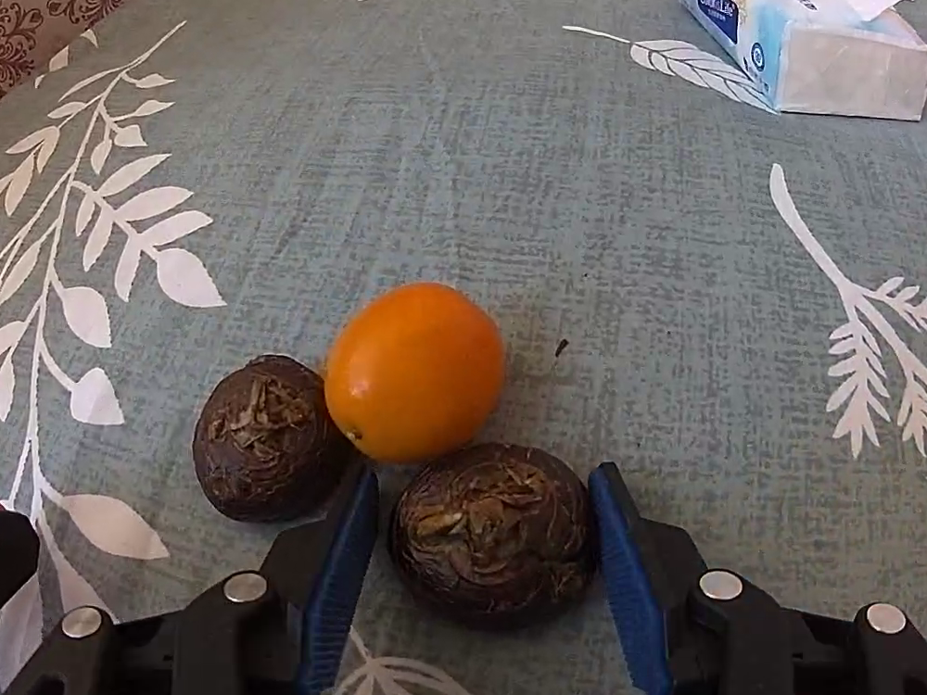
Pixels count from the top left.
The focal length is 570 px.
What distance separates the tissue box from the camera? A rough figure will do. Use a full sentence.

The picture puts the tissue box at a depth of 18 cm.

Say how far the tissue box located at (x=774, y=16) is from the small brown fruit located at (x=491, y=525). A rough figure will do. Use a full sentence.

In the real scene, the tissue box located at (x=774, y=16) and the small brown fruit located at (x=491, y=525) are separated by 21 cm, point to point.

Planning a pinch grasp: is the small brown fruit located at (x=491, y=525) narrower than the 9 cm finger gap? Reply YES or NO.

YES

